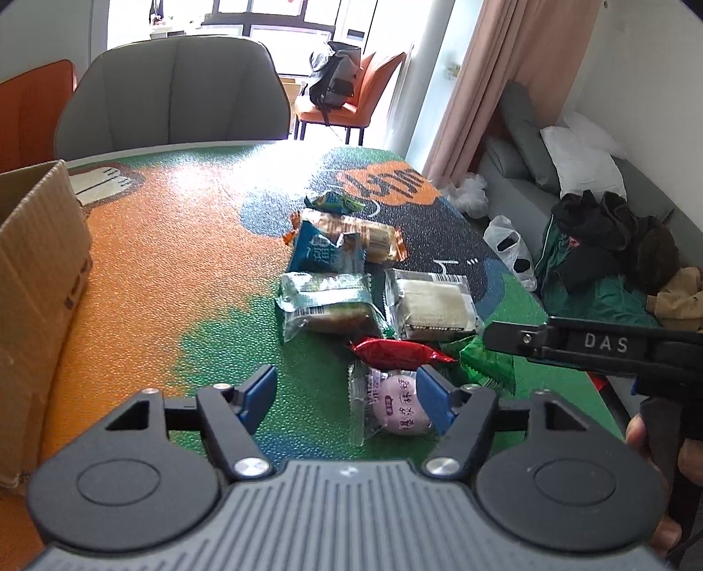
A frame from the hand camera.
The range from the camera to the dark backpack at <334, 79> is 1.485m.
The camera's distance to the grey chair at <176, 92> is greater than its distance to the green packet at <488, 363> by 0.282m.
The small teal packet at <336, 203> is farther from the camera than the red foil candy at <396, 354> by 0.106m.
The actual distance between the green-wrapped cake at <327, 303> and the blue packet at <325, 251> is close to 0.051m.
The blue packet at <325, 251> appears at a camera distance of 0.246m.
The pale purple mochi at <391, 406> is at a depth of 0.176m.
In this image, the depth of the colourful patterned table at <176, 264> is roughly 0.245m.
